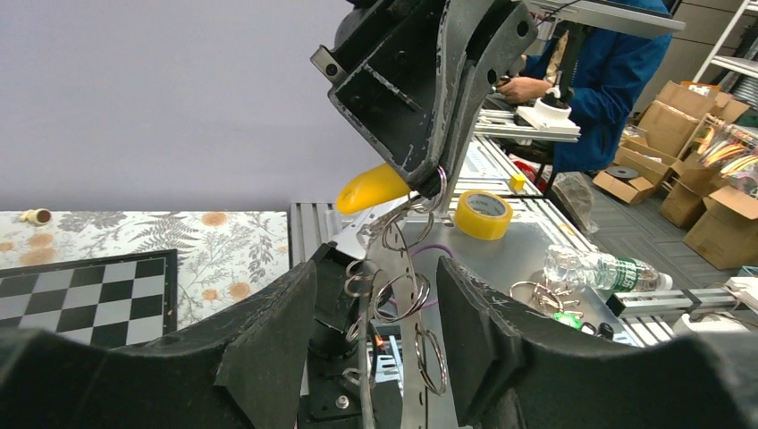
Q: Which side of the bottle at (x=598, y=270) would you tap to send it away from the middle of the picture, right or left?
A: left
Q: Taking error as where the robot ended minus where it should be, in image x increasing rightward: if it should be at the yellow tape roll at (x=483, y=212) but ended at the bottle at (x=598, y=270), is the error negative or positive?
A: positive
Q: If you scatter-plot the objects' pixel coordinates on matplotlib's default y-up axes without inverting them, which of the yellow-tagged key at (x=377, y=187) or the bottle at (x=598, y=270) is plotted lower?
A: the yellow-tagged key
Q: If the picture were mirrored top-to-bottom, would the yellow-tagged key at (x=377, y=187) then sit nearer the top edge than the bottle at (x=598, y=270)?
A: no
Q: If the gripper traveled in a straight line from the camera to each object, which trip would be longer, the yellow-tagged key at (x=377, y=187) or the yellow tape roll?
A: the yellow tape roll
